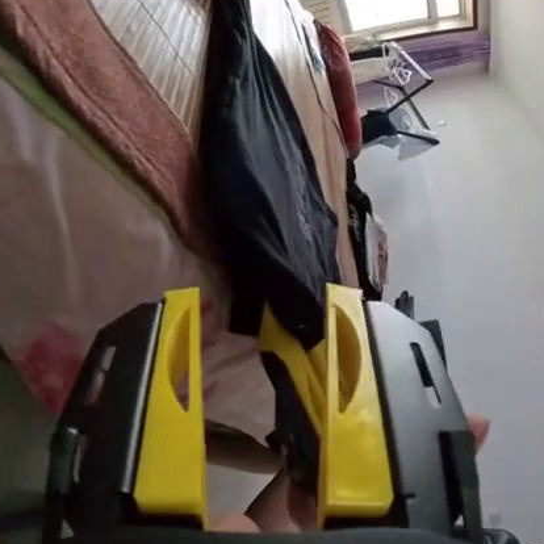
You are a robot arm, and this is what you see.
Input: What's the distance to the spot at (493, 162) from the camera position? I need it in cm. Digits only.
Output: 666
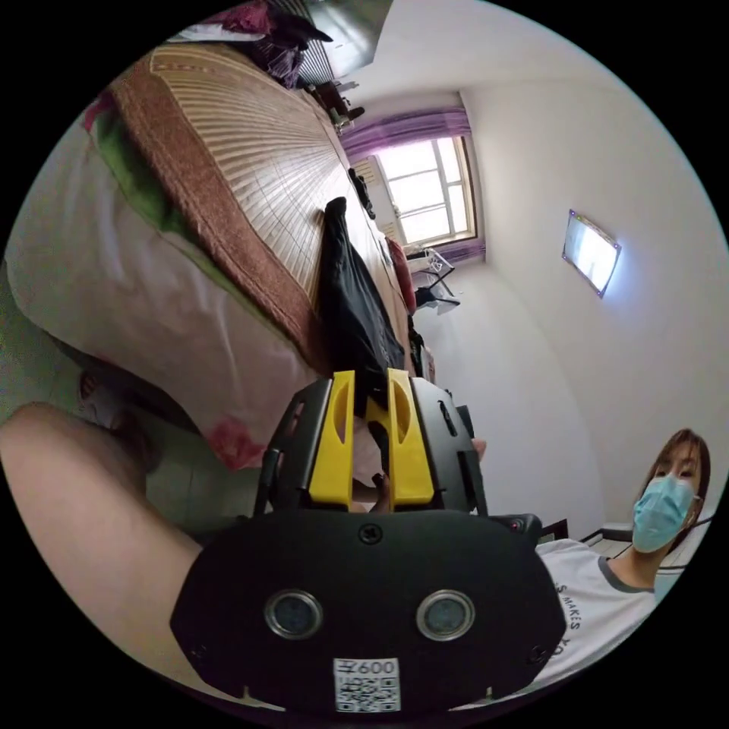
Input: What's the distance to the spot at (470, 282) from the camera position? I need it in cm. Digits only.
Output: 750
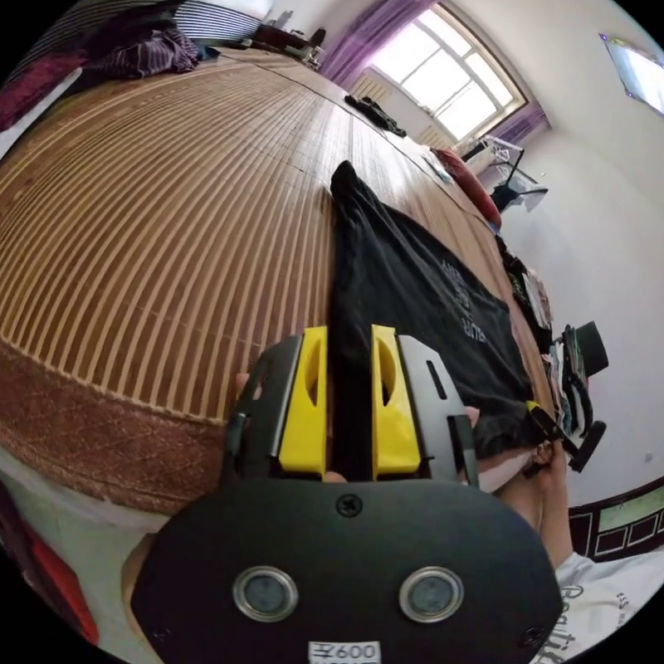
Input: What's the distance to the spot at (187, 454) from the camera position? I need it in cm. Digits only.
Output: 23
